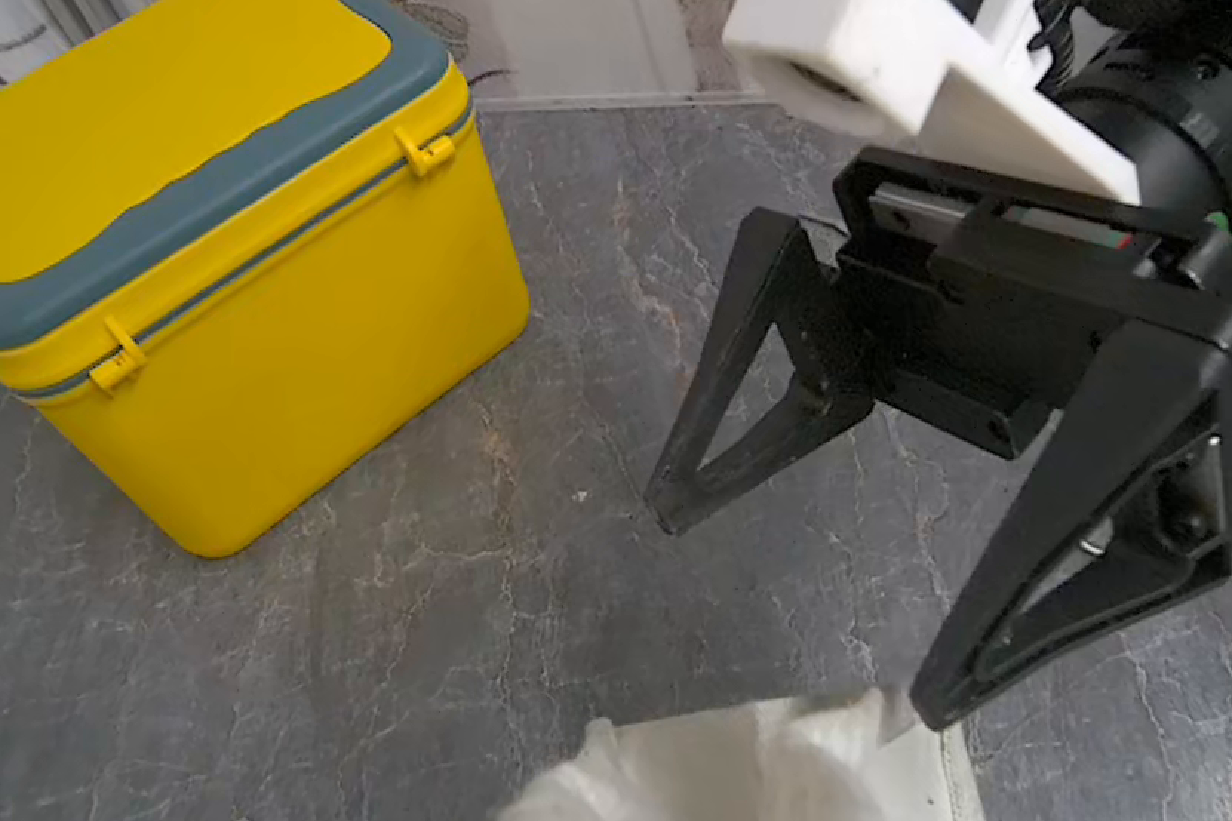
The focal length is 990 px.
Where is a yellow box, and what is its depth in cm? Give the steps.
Location: (206, 228)
Edge pixels: (9, 387), (469, 94)
Span in pixels = sqrt((469 - 9)^2 + (387 - 94)^2) = 545 px
Real span: about 19.0 cm
Depth = focal length * real span / span in pixels = 990 * 19.0 / 545 = 34.5 cm
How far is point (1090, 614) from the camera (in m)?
0.195
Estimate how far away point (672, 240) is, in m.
0.493
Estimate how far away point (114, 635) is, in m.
0.420
